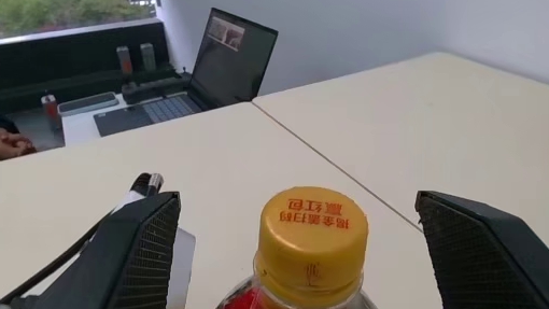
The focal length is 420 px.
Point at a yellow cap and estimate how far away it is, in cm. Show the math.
Pixel: (314, 229)
Opposite edges: (302, 307), (320, 188)
Size in the image = sqrt((320 - 302)^2 + (307 - 188)^2) = 120 px
True size: about 2.6 cm
Distance from the camera = focal length * true size / size in the image = 420 * 2.6 / 120 = 9.1 cm
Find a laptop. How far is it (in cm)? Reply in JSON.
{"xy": [235, 51], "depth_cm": 93.5}
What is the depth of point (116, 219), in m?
0.080
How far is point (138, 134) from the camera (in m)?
0.582
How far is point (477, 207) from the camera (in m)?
0.085
